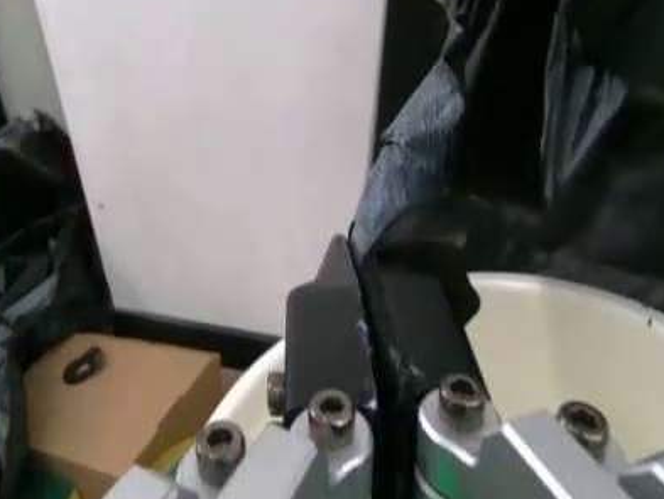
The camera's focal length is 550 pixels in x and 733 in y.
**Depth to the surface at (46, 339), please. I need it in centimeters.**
80.1 centimeters.

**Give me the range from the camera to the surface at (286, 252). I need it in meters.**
Its depth is about 0.706 meters.

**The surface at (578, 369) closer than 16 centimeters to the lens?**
no

